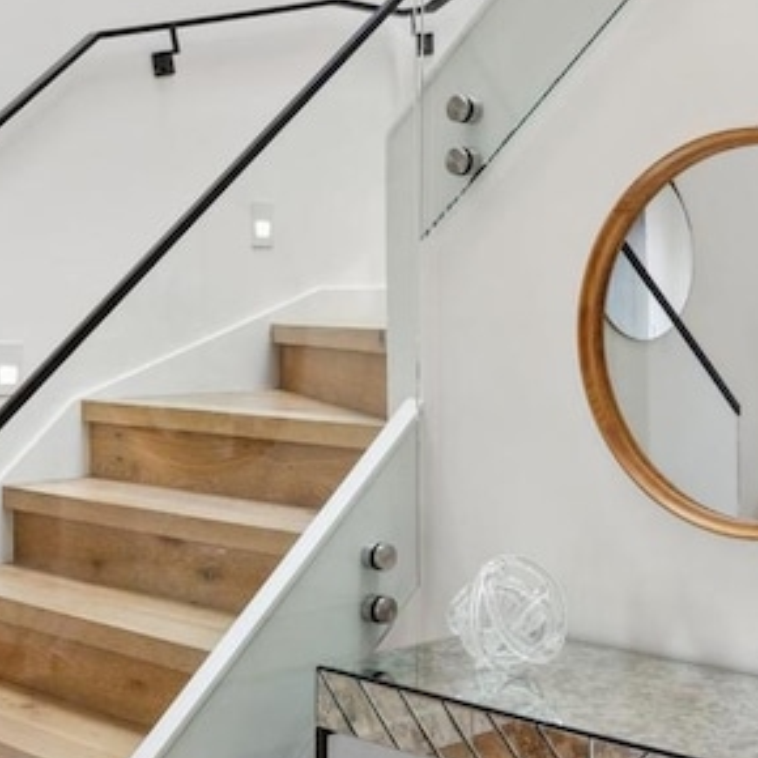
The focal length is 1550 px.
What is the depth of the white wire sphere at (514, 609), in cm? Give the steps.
Edge pixels: (507, 555), (507, 679)
Physical span: about 20.3 cm
Apparent span = 679 - 555 = 124 px
Distance = focal length * physical span / apparent span = 1550 * 20.3 / 124 = 253.8 cm
